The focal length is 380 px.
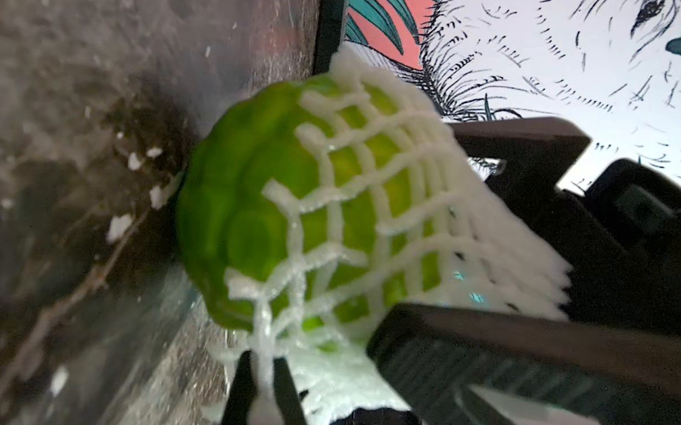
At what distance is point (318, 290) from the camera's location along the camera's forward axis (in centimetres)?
9.2

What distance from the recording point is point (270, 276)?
3.44 inches

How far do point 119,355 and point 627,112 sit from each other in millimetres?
786

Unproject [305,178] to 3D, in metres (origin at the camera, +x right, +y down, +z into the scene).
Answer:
(-0.008, -0.007, 0.087)

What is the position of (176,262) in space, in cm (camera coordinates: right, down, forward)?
(-4.9, 1.4, 10.8)

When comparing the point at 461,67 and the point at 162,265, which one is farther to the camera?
the point at 461,67

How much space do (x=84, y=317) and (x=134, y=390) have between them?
34mm

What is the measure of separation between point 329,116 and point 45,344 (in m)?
0.070

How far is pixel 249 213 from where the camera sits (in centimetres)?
8.6

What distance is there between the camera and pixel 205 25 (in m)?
0.103

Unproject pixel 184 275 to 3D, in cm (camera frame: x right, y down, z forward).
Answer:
(-4.9, 1.8, 11.5)

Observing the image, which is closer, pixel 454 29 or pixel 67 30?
pixel 67 30

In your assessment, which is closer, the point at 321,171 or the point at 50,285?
the point at 50,285

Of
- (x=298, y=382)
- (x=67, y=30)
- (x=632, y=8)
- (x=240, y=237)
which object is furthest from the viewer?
(x=632, y=8)

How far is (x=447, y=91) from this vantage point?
0.676 meters

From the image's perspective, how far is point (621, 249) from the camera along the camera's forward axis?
14.1cm

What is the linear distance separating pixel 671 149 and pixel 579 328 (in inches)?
30.02

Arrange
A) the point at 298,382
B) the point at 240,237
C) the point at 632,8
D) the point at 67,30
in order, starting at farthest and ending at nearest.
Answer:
the point at 632,8, the point at 298,382, the point at 240,237, the point at 67,30

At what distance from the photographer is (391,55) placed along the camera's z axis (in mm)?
663

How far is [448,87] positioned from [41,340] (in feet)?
2.273

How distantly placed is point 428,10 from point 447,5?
0.096 ft

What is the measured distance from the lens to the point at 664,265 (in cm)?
13.1

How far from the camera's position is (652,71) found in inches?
26.07
